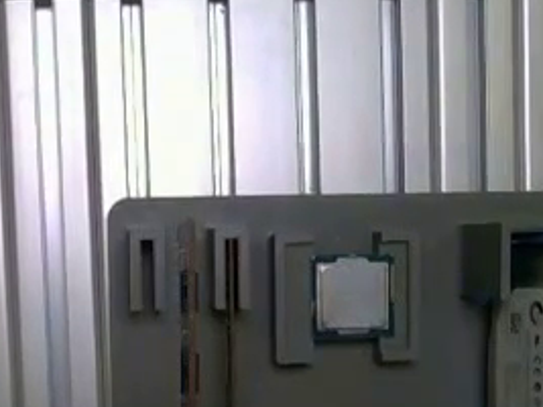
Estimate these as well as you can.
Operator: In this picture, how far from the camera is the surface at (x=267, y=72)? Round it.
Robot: 38cm
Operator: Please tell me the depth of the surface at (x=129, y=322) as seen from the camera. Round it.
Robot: 35cm
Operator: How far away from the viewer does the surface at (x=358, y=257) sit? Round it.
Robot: 36cm
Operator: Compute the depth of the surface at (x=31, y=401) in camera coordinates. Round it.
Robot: 35cm
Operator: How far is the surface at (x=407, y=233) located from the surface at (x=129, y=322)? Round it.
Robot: 13cm
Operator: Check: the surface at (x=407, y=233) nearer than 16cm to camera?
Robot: No
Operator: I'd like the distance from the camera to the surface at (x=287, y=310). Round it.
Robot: 36cm
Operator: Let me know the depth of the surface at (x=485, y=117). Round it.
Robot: 40cm
